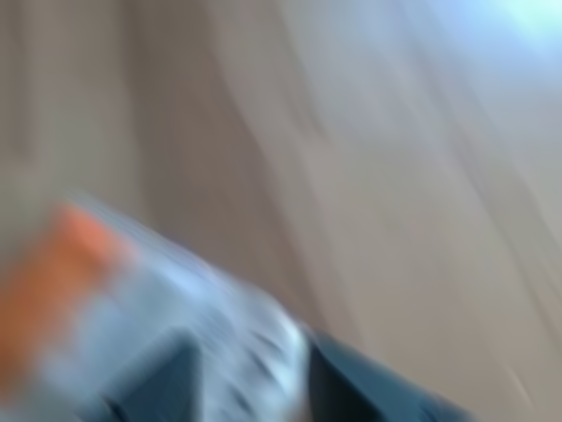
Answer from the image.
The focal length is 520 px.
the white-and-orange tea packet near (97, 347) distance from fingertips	4.2 cm
